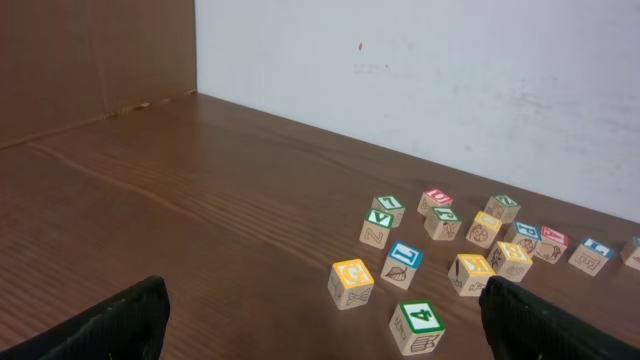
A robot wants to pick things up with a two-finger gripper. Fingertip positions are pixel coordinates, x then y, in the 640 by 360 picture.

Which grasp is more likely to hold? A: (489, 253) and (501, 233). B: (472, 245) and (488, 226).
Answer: B

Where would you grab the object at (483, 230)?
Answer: [[461, 225], [501, 245]]

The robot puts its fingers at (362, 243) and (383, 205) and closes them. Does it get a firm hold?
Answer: Yes

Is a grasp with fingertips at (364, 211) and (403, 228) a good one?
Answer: Yes

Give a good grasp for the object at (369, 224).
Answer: [[360, 217], [398, 232]]

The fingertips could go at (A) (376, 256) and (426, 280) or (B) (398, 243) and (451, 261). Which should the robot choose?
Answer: A

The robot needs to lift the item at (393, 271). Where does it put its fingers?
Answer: [[376, 259], [423, 282]]

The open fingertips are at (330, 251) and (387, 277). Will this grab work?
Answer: No

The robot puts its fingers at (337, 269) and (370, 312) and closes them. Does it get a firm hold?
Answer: Yes

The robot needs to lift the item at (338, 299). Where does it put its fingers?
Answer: [[315, 297], [380, 287]]

